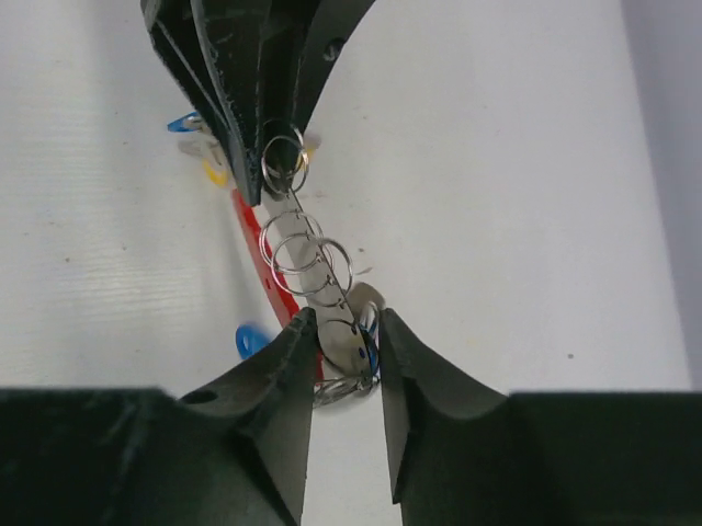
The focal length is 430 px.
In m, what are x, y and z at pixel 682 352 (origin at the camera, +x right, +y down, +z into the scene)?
(0.426, 0.111, 0.544)

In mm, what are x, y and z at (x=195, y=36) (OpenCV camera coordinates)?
(-56, -82, 151)

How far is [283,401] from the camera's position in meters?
0.08

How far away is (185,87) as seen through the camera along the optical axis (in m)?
0.17

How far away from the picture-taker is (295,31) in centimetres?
13.7

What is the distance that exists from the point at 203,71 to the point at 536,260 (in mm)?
369

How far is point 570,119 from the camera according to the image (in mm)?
492

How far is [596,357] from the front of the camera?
17.94 inches

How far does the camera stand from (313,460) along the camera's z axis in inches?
11.42

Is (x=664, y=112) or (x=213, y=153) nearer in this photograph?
(x=213, y=153)

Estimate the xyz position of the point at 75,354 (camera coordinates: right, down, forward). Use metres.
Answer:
(-0.153, 0.049, 0.233)

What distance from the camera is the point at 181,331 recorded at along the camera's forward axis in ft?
0.86

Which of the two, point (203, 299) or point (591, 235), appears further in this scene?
point (591, 235)

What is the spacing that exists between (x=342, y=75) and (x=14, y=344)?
28.7 centimetres

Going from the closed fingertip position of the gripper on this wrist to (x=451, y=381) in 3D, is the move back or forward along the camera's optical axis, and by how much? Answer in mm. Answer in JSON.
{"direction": "back", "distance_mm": 66}

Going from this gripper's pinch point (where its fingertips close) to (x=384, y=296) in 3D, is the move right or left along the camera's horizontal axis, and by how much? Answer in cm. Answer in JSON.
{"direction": "right", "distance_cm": 2.6}

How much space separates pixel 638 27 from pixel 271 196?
2.159ft

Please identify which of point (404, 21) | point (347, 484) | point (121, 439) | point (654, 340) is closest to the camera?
point (121, 439)

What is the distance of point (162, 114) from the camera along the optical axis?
0.27 meters

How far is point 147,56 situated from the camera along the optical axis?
0.27 metres

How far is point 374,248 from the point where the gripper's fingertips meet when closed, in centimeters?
19.1

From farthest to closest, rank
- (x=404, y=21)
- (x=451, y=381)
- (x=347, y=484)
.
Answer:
(x=404, y=21), (x=347, y=484), (x=451, y=381)

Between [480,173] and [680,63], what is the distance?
0.38 m

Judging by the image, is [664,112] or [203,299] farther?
[664,112]

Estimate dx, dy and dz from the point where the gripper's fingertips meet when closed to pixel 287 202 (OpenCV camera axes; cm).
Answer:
(-2.7, -4.6, 3.8)

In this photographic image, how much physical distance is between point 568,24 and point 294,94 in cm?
51.7

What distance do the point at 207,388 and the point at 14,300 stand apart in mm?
210
